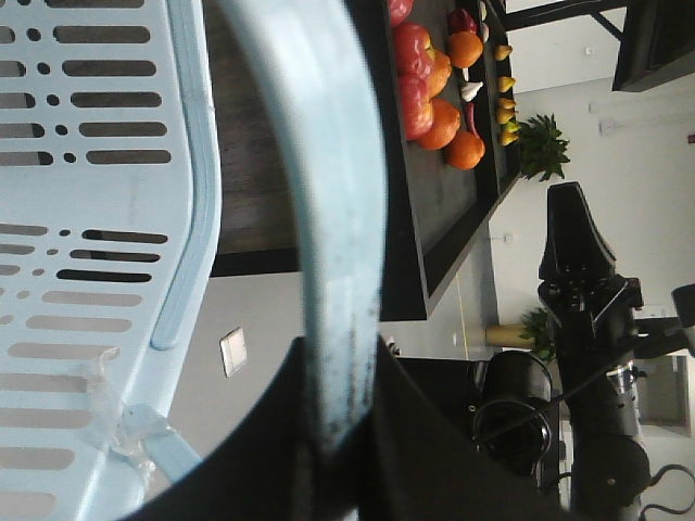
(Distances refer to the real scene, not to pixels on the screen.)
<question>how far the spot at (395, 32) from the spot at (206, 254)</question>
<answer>0.682 m</answer>
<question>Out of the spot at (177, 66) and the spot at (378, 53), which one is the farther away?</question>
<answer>the spot at (378, 53)</answer>
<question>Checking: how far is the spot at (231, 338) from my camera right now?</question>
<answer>1.737 m</answer>
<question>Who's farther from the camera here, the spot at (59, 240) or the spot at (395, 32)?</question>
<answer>the spot at (395, 32)</answer>
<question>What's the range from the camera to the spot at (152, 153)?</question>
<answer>0.289 m</answer>
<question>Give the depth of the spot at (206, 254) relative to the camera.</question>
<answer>0.275 m</answer>
